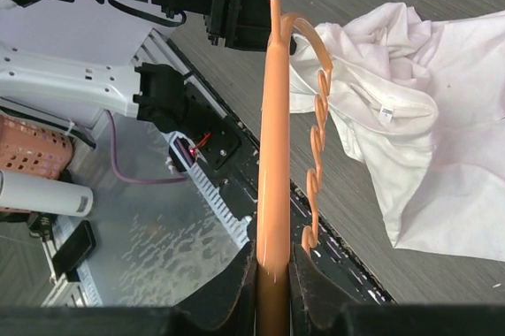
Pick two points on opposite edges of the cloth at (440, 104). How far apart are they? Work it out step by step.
Actual size ≈ 28.9 cm
Edge pixels: (440, 22), (440, 253)
Size in pixels = 253 - 22 = 231 px
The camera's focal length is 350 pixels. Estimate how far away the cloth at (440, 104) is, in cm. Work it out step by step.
Depth = focal length * actual size / size in pixels = 350 * 28.9 / 231 = 43.8 cm
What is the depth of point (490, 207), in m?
0.38
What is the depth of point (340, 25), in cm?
51.9
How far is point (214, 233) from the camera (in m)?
0.58
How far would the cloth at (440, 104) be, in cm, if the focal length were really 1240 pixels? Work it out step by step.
Depth = focal length * actual size / size in pixels = 1240 * 28.9 / 231 = 155.1 cm
